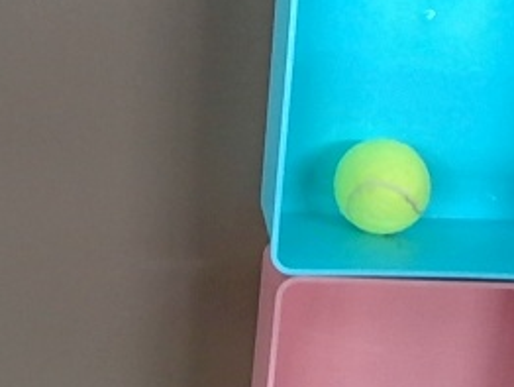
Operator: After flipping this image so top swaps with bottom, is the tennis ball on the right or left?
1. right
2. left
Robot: 1
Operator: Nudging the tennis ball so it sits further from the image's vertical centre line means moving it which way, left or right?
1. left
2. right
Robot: 2
